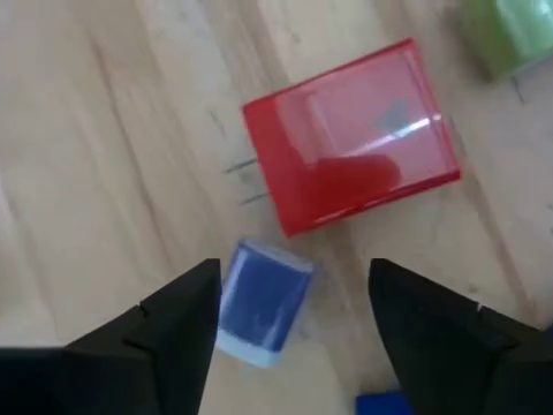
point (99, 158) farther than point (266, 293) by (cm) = 4.2
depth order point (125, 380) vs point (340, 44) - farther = point (340, 44)
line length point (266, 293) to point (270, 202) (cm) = 4.0
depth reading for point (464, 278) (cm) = 13.2
